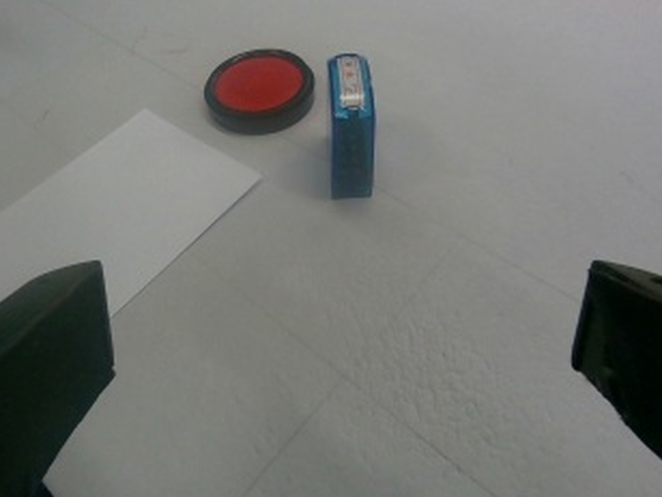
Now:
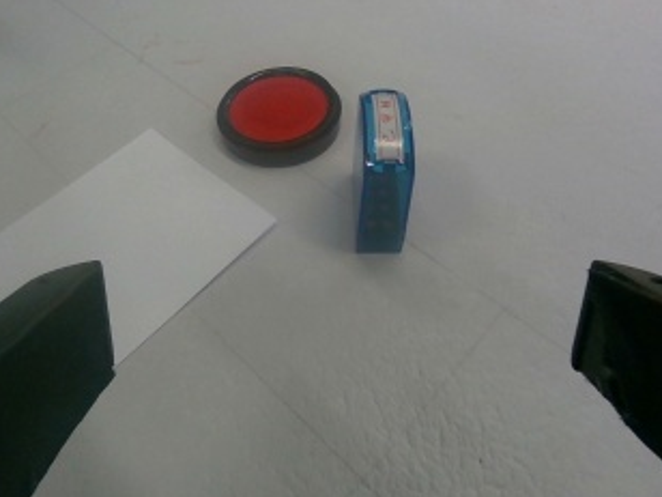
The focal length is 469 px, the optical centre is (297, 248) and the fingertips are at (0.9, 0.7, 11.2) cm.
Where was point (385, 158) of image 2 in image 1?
[349, 105]
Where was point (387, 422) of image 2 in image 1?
[364, 331]
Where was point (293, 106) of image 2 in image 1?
[271, 80]
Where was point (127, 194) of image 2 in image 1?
[127, 164]
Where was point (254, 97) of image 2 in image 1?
[237, 75]
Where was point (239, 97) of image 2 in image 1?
[223, 76]
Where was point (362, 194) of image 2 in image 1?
[332, 141]
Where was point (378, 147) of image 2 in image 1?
[343, 100]
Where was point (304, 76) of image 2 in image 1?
[280, 56]
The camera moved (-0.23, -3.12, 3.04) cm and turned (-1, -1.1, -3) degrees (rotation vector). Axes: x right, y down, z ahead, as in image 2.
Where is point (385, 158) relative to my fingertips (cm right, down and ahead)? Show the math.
In image 1: (349, 105)
Lens distortion: small
With the camera's turn undone = (349, 105) rotated by (1, 1.1, 3) degrees = (366, 99)
Parallax in y = 99 − 158 = -59 px
Pixels from centre = 99 − 248 = -149 px
Depth = (focal length × move down − pixels from centre × move ahead) / parallax = (469 × (-3.12) − (-149) × 3.04) / (-59) = (-1463.28 − (-452.96)) / (-59) = -1010.32 / (-59) = 17.1 cm
Right of the camera = (x − centre x) × depth / focal length = (385 − 297) × 17.1 / 469 = 3.2 cm
Down from the camera = (y − centre y) × depth / focal length = (158 − 248) × 17.1 / 469 = -3.3 cm
From the fingertips = (right, down, depth) − fingertips = (3.2, -3.3, 17.1) − (0.9, 0.7, 11.2) = (2.3, -4.0, 5.9) cm
Between the fingers? no
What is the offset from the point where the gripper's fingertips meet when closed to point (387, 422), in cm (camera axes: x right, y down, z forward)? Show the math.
In image 1: (364, 331)
Lens distortion: small
With the camera's turn undone = (364, 331) rotated by (1, 1.1, 3) degrees = (369, 326)
Parallax in y = 326 − 422 = -96 px
Pixels from centre = 326 − 248 = 78 px
Depth = (focal length × move down − pixels from centre × move ahead) / parallax = (469 × (-3.12) − 78 × 3.04) / (-96) = (-1463.28 − 237.12) / (-96) = -1700.4 / (-96) = 17.7 cm
Right of the camera = (x − centre x) × depth / focal length = (387 − 297) × 17.7 / 469 = 3.4 cm
Down from the camera = (y − centre y) × depth / focal length = (422 − 248) × 17.7 / 469 = 6.6 cm
From the fingertips = (right, down, depth) − fingertips = (3.4, 6.6, 17.7) − (0.9, 0.7, 11.2) = (2.5, 5.9, 6.5) cm
Between the fingers? no
